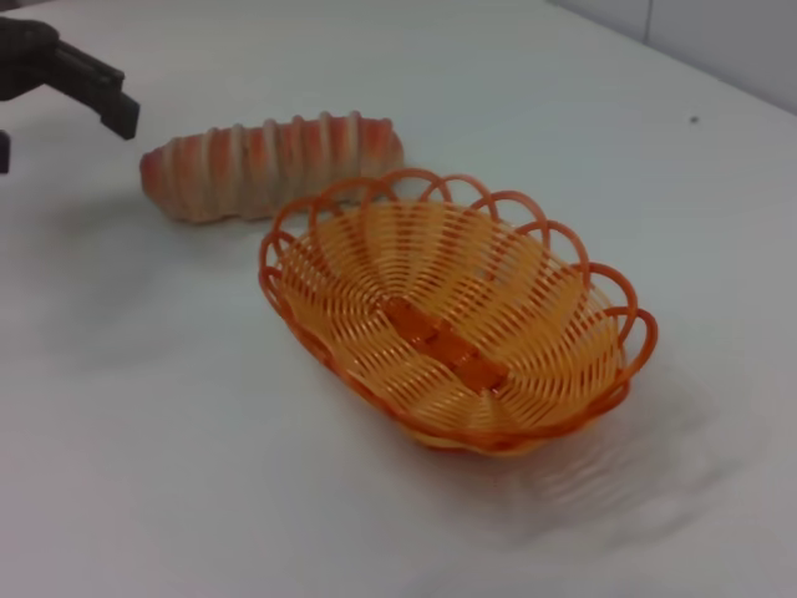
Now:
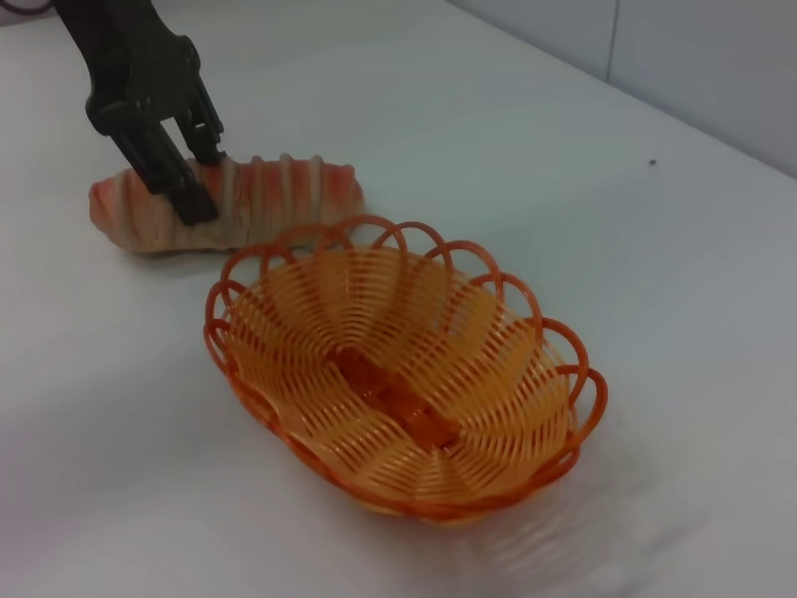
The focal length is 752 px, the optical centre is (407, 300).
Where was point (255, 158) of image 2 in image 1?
[296, 118]
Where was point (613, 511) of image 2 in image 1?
[663, 448]
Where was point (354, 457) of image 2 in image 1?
[405, 397]
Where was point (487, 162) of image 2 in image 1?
[525, 122]
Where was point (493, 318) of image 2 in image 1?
[539, 265]
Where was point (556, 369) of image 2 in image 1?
[604, 311]
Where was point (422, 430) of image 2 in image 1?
[471, 373]
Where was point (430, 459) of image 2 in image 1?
[479, 399]
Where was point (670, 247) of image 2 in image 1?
[714, 200]
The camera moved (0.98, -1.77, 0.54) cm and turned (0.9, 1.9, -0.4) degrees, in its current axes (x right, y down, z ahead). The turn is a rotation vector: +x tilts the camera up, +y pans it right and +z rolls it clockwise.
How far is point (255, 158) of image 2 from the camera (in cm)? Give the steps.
In image 1: (296, 118)
Lens distortion: small
Corrected for the turn = (296, 118) rotated by (-0.9, -1.9, 0.4) degrees = (272, 129)
Parallax in y = 129 - 158 = -29 px
Pixels from centre = 129 - 300 = -171 px
Depth = (focal length * move down - pixels from centre * move ahead) / parallax = (752 * (-1.77) - (-171) * 0.54) / (-29) = (-1331.04 - (-92.34)) / (-29) = -1238.7 / (-29) = 42.7 cm
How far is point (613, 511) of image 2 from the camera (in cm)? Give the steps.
In image 1: (663, 448)
Lens distortion: small
Corrected for the turn = (663, 448) rotated by (-0.9, -1.9, 0.4) degrees = (635, 460)
Parallax in y = 460 - 511 = -51 px
Pixels from centre = 460 - 300 = 160 px
Depth = (focal length * move down - pixels from centre * move ahead) / parallax = (752 * (-1.77) - 160 * 0.54) / (-51) = (-1331.04 - 86.4) / (-51) = -1417.44 / (-51) = 27.8 cm
